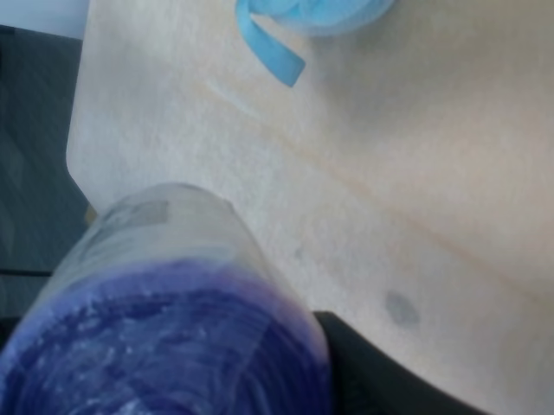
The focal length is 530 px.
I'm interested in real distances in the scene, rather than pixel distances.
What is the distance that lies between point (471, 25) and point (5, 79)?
3.71 meters

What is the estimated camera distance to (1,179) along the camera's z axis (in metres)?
3.38

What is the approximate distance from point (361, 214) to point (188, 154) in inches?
11.50

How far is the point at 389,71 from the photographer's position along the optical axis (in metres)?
0.35

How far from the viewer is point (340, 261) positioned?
0.39m

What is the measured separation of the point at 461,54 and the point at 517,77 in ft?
0.13

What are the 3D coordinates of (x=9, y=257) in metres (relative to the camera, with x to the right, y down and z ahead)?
(-1.669, 0.236, 3.290)

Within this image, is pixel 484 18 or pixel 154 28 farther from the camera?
pixel 154 28

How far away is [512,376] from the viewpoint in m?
0.28

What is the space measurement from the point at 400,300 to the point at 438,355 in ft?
0.14

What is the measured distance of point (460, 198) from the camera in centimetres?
30.8

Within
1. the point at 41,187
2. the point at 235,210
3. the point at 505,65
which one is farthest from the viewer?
the point at 41,187

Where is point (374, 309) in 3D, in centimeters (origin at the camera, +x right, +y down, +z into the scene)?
(6.3, 6.3, 36.4)

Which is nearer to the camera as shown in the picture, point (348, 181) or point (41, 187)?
point (348, 181)

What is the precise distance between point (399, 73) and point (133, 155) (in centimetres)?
48.7

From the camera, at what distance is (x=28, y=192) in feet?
9.66

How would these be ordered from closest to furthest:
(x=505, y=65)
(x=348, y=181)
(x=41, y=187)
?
1. (x=505, y=65)
2. (x=348, y=181)
3. (x=41, y=187)

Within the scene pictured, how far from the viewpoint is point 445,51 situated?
31.7cm

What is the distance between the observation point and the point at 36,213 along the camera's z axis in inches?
110.37

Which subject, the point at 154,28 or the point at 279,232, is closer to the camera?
the point at 279,232

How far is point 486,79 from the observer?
0.29 m

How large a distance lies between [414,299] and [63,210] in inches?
92.84

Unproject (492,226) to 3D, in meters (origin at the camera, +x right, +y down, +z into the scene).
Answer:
(0.114, 0.004, 0.290)
